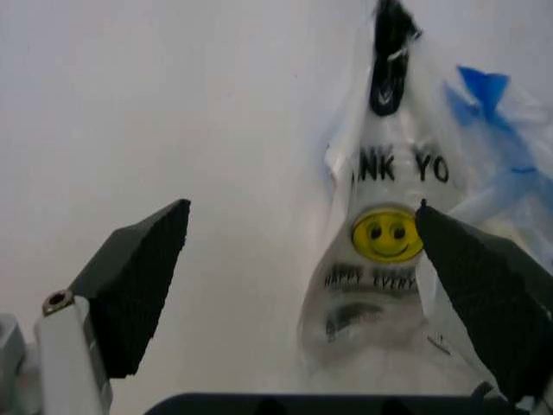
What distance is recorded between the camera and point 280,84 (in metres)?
0.407

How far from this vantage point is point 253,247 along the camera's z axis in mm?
431

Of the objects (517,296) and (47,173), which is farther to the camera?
(47,173)

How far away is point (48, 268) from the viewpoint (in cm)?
38.2

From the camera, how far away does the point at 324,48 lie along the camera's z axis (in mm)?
412

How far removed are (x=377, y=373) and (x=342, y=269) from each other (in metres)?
0.166

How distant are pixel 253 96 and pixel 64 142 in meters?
0.255

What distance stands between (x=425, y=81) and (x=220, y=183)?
1.053 feet

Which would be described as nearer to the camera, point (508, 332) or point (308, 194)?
point (508, 332)

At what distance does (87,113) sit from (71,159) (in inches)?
2.01

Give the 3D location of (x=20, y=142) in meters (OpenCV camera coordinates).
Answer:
(-0.327, -0.065, 0.357)

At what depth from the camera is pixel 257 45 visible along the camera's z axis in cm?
39.4

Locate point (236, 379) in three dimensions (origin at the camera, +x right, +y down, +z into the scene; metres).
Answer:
(-0.064, 0.206, 0.453)

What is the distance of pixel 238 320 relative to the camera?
1.448 ft

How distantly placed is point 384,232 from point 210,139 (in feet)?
0.932

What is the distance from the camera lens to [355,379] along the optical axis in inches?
18.89

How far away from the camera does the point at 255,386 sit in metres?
0.461

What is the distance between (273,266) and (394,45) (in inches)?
11.95

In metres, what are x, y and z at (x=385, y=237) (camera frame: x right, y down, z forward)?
(0.172, 0.032, 0.439)

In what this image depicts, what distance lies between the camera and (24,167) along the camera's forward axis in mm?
361
